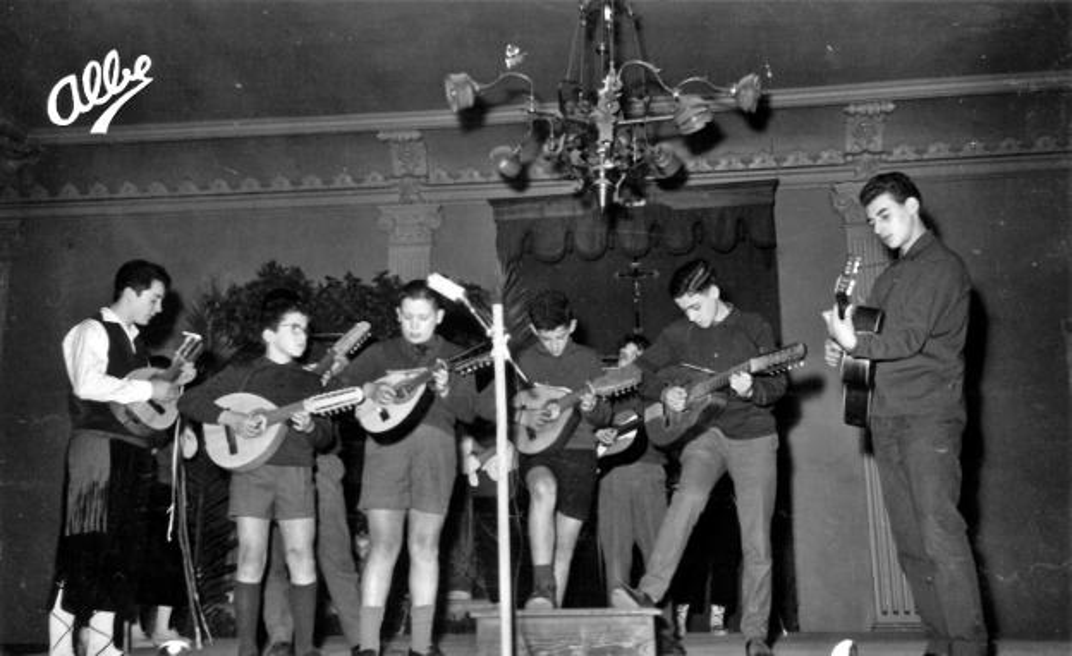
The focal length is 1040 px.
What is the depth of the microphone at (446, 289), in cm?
365.2
